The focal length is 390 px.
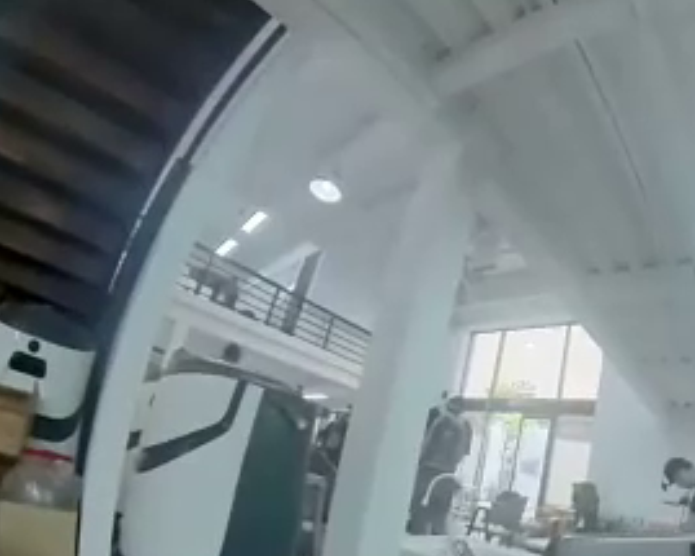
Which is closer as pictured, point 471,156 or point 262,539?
point 262,539

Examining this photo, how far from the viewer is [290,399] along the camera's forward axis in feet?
5.358

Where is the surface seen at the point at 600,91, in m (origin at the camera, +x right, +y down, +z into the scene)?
(1.047, -0.963, 1.627)

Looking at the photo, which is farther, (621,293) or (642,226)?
(621,293)

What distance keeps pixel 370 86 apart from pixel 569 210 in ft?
4.627

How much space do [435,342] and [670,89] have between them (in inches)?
61.58

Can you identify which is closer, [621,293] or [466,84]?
[466,84]

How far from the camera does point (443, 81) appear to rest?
1.764m

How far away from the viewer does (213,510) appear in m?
1.353

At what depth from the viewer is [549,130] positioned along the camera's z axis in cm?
193.1

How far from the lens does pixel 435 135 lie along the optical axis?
6.263 feet

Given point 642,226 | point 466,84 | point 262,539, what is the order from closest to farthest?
1. point 262,539
2. point 466,84
3. point 642,226

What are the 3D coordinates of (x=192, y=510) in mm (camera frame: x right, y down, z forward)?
(-624, 766, 1327)

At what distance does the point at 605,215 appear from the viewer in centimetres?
218.5

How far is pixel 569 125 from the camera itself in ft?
6.072

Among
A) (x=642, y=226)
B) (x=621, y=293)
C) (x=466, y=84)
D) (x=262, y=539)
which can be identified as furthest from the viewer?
(x=621, y=293)

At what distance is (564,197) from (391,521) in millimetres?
2085

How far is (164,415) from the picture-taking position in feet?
4.728

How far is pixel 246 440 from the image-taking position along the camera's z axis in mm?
1504

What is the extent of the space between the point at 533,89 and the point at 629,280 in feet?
5.389

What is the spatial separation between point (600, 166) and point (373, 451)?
1.899m

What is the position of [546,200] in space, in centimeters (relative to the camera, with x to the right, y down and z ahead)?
(116.9, -55.3, 233.0)

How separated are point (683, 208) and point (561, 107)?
3.123 feet
